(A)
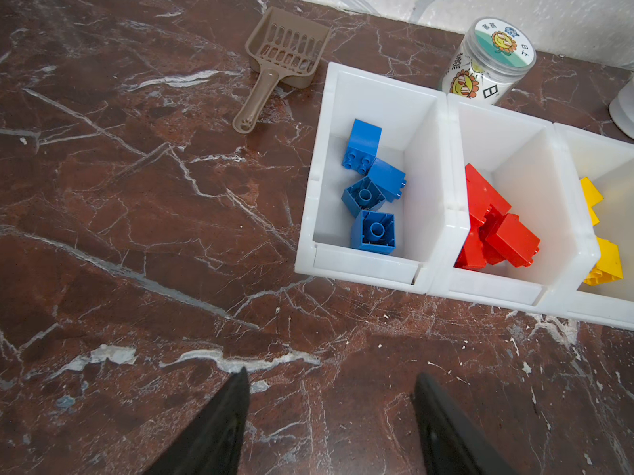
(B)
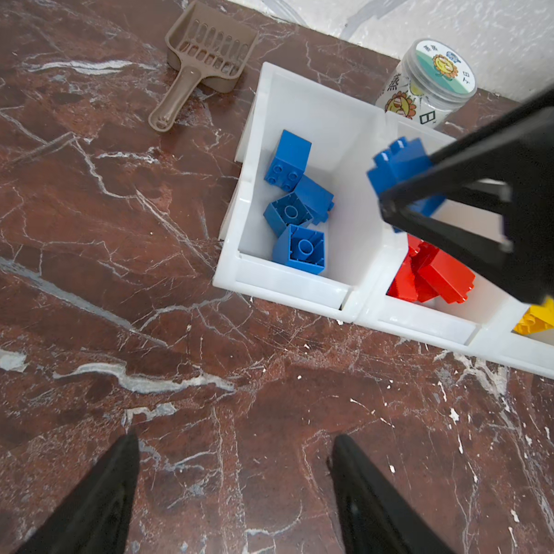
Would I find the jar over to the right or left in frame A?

right

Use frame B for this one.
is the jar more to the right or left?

right

